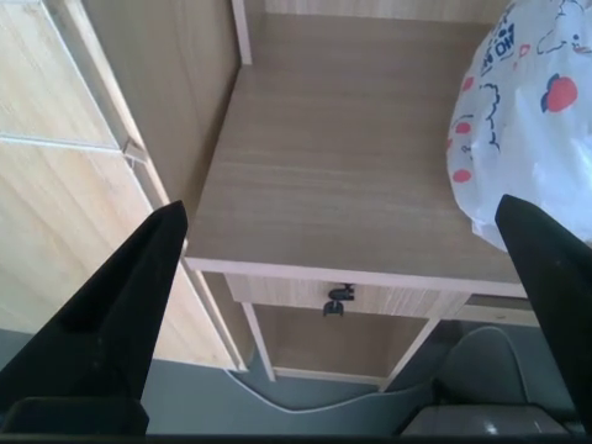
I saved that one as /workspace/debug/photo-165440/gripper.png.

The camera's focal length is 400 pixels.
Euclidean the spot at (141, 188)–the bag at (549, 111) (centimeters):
37.0
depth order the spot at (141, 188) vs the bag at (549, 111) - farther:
spot at (141, 188)
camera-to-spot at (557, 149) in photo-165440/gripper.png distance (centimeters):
31.8
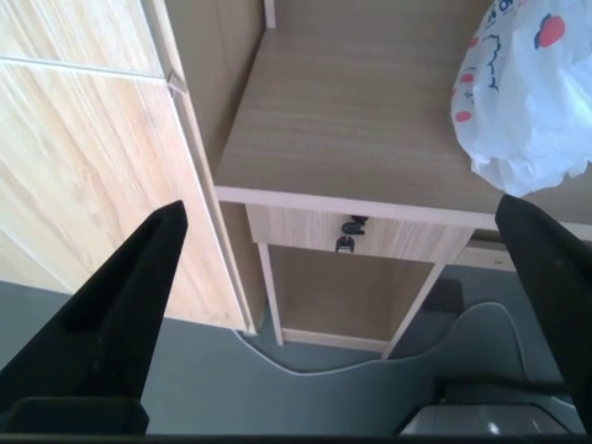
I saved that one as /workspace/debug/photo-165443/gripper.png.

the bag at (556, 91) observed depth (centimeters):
35.9
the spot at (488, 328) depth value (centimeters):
111.1
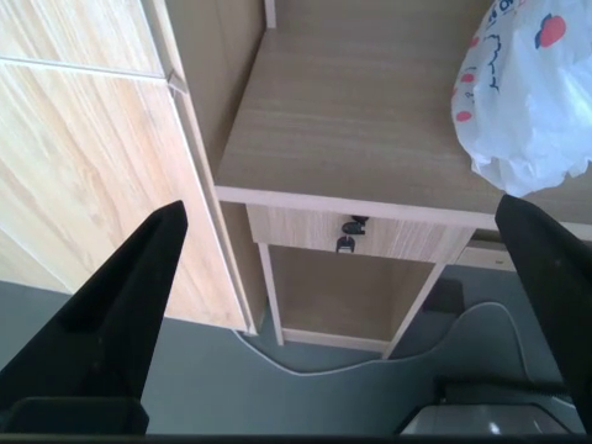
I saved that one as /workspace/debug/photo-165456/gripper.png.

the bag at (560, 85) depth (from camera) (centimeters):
35.5
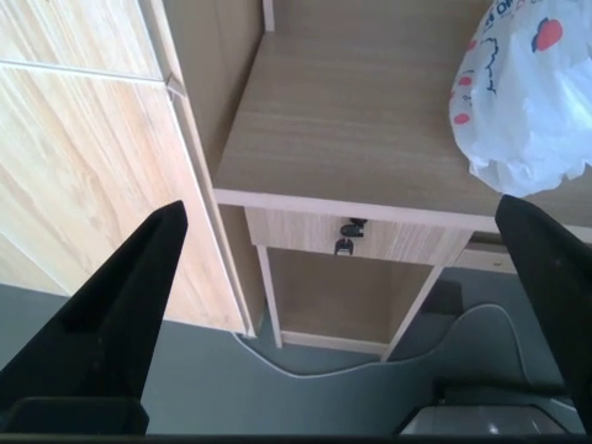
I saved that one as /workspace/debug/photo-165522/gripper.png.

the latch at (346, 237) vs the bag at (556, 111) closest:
bag
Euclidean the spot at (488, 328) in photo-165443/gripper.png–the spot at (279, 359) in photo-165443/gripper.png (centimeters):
58.3
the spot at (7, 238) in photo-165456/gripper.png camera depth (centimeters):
85.4
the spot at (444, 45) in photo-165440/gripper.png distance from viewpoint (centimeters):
64.7
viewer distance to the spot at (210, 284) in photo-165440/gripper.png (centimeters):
63.7
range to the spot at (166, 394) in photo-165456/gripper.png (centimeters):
104.7
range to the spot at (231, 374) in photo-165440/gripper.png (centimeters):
106.9
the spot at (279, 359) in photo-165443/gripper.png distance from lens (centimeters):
108.4
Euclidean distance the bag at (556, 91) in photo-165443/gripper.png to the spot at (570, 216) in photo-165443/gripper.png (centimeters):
16.7
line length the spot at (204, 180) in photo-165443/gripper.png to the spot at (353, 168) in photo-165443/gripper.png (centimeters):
20.3
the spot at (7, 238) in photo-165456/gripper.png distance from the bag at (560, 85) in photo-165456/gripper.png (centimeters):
98.5
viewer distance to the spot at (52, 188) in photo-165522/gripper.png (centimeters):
62.6
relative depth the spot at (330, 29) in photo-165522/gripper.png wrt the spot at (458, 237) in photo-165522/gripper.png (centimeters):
15.0
